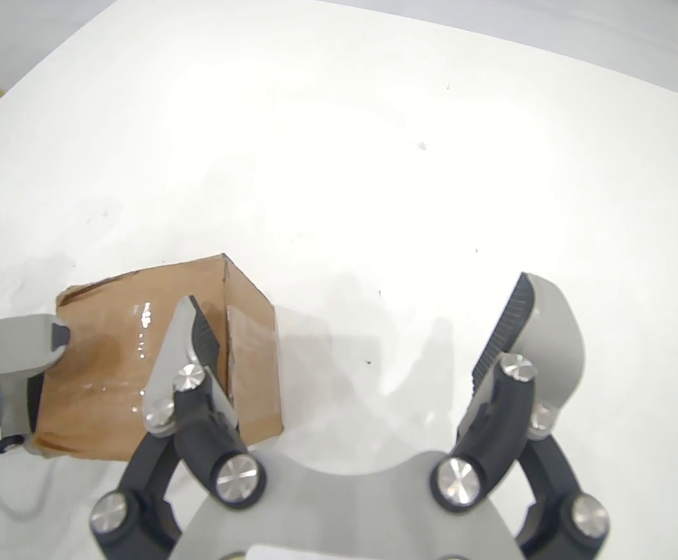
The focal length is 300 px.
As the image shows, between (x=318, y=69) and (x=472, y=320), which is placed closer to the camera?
(x=472, y=320)

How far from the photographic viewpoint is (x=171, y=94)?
1.006ft

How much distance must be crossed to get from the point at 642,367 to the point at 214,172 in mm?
345

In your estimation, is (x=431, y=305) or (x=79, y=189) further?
(x=79, y=189)

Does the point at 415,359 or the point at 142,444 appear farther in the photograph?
the point at 415,359

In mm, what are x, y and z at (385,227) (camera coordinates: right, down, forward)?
(38, -41, 228)

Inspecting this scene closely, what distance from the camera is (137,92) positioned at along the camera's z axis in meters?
0.314

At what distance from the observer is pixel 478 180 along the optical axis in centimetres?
23.8

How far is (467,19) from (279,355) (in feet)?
6.270

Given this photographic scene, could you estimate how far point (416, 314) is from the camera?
0.201 m

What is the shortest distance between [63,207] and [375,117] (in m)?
0.298

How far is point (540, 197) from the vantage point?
228mm

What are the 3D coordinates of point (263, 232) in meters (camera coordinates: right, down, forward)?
(-0.056, -0.038, 0.233)

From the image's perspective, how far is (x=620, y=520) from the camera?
149mm

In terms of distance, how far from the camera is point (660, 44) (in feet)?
4.069

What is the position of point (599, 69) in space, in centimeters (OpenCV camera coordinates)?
(26.6, -21.4, 27.9)

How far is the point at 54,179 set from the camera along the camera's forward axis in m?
0.274

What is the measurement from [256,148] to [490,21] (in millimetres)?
1786

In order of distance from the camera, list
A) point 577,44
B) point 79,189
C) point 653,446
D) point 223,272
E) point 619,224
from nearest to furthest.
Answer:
point 223,272 → point 653,446 → point 619,224 → point 79,189 → point 577,44

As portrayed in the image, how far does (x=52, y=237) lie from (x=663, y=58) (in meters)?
2.227

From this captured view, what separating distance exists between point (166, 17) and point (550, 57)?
47.4 cm

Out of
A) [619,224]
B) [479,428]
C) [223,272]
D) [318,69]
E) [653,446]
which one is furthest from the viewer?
[318,69]

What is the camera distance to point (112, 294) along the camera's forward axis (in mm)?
126
